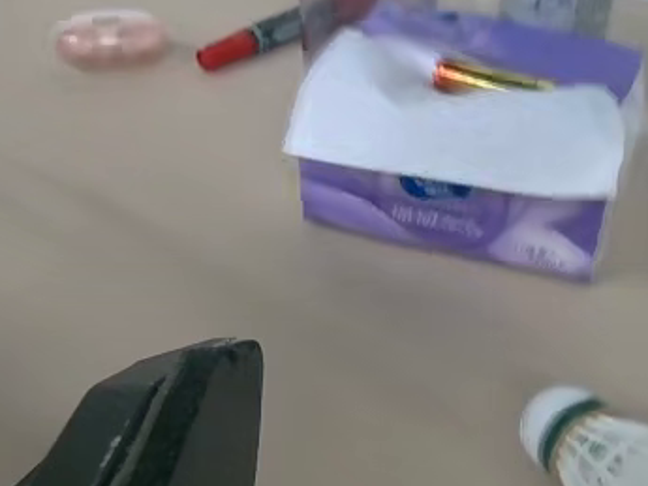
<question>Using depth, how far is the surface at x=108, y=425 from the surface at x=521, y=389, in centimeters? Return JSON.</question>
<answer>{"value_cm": 18.4}</answer>
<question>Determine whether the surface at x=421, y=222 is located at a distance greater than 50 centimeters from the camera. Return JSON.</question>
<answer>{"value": false}</answer>
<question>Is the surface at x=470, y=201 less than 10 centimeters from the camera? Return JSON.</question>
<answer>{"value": false}</answer>
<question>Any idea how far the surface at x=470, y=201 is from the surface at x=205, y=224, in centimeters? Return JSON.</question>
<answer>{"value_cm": 11.0}</answer>
